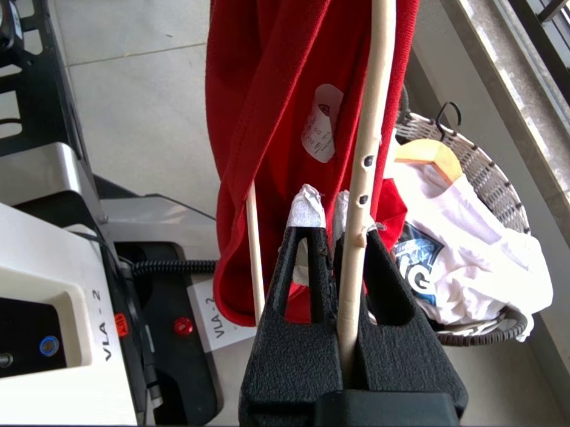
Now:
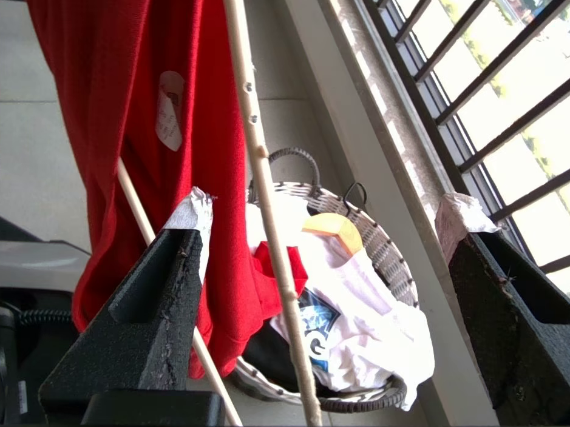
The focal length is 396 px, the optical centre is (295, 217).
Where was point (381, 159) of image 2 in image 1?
[470, 73]
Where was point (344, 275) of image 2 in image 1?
[443, 204]
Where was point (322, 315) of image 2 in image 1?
[424, 248]
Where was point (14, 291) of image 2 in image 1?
[125, 244]
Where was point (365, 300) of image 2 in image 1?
[469, 230]
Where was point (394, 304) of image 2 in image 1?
[502, 231]
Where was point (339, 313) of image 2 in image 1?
[442, 245]
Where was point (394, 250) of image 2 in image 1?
[498, 174]
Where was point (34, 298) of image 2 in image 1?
[141, 249]
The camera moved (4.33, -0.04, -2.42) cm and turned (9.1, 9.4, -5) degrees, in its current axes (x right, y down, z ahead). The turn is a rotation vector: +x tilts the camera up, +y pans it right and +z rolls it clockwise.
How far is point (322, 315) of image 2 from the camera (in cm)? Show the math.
Match in image 1: (424, 248)
Lens distortion: small
With the camera's turn undone = (424, 248) rotated by (-9.1, -9.4, 5) degrees = (352, 319)
Parallax in x = 352 − 322 = 30 px
Pixels from centre = 352 − 295 = 57 px
Depth = (focal length × move right − pixels from centre × move ahead) / parallax = (396 × 4.33 − 57 × (-2.42)) / 30 = (1714.68 − (-137.94)) / 30 = 1852.62 / 30 = 61.8 cm
